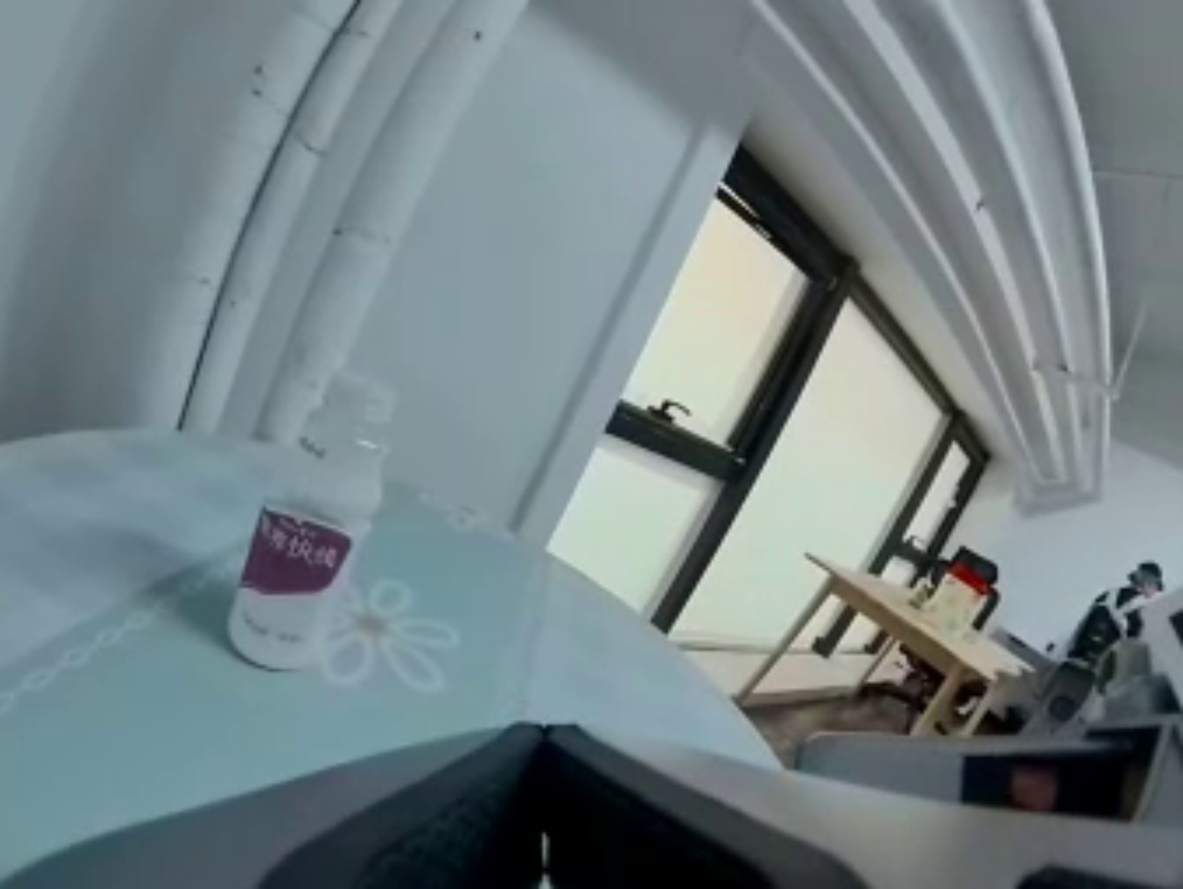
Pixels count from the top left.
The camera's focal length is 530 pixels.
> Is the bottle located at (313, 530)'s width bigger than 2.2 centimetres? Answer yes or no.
yes
